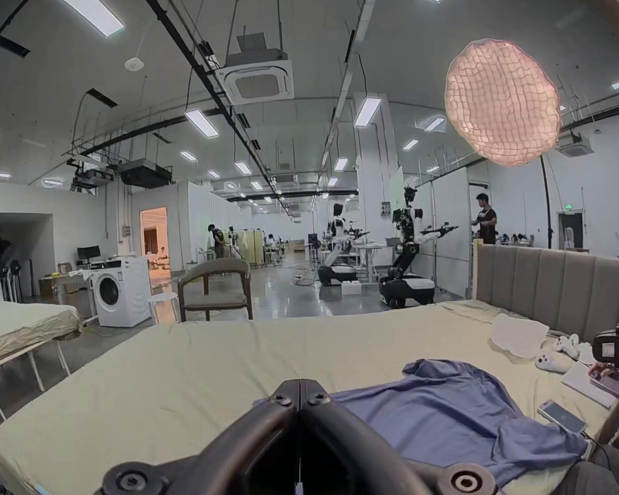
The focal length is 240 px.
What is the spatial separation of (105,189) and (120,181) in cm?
64.4

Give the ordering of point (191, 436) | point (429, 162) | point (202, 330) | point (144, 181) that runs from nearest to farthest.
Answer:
point (191, 436), point (202, 330), point (144, 181), point (429, 162)

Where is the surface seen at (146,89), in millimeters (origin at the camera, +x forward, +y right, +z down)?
(4488, -4066, -4266)

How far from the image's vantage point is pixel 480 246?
127.9cm

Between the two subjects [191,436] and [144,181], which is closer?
[191,436]

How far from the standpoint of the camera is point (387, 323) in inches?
42.31

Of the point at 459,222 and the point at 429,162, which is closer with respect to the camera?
the point at 459,222

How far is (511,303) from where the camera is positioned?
98.4 centimetres

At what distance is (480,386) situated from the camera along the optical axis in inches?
19.20

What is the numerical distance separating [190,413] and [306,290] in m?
3.986

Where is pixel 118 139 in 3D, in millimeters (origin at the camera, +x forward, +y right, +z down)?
(4224, -4411, -2718)

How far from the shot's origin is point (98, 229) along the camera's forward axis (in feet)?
19.329

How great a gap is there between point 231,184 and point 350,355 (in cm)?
873.4

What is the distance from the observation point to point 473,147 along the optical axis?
1.408 metres

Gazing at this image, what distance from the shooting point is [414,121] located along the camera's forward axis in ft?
23.946

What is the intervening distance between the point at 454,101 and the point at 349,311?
98.19 inches

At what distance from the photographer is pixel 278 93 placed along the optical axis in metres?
3.419

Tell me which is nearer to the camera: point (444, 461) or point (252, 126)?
point (444, 461)

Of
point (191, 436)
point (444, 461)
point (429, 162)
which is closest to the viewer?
point (444, 461)

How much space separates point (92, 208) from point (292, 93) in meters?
7.094

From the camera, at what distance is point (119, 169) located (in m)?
5.404

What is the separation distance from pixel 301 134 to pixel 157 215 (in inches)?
227.60

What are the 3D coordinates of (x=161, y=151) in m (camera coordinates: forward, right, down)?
(7.318, -5.220, -3.609)
